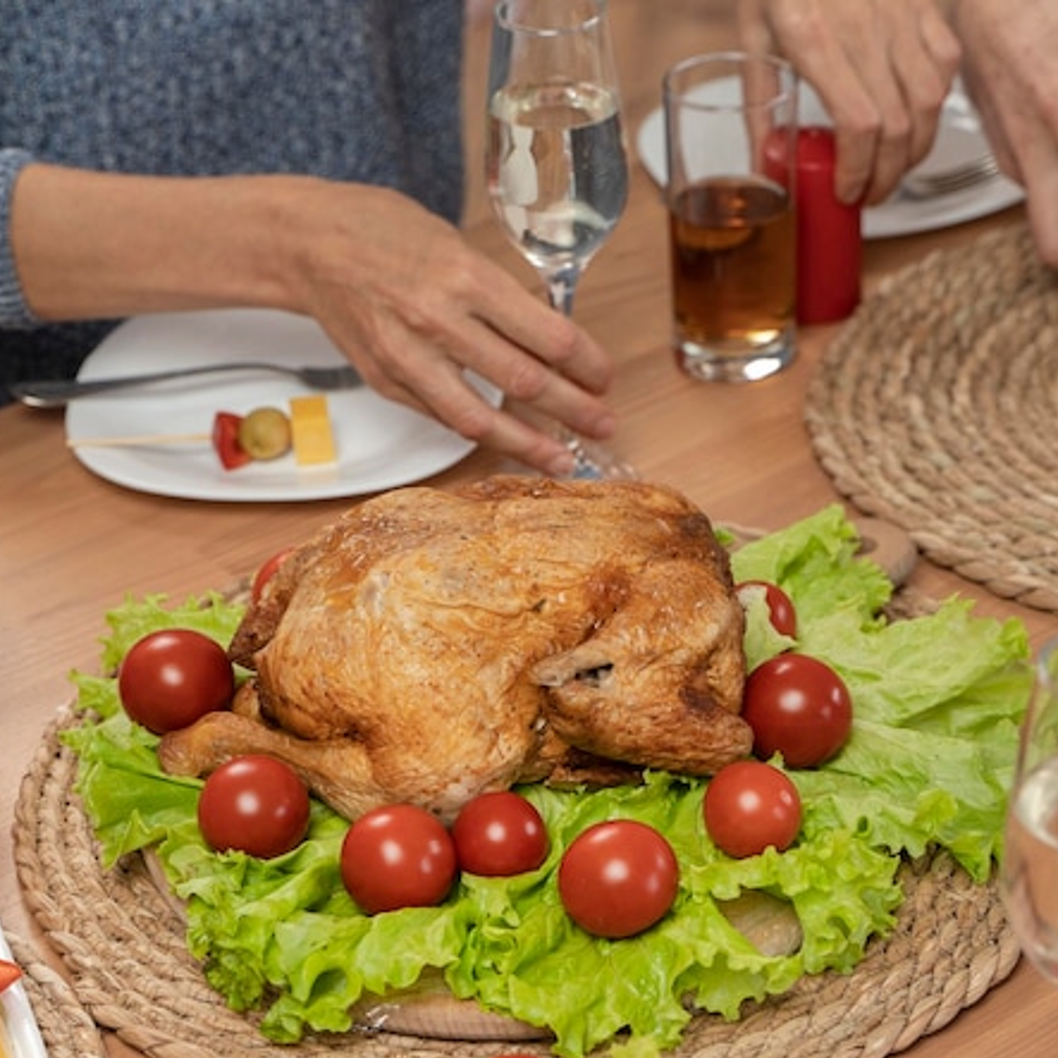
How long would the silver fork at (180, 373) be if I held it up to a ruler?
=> Somewhere around 0.17m.
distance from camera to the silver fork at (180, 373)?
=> The camera is 1.68m from the silver fork at (180, 373).
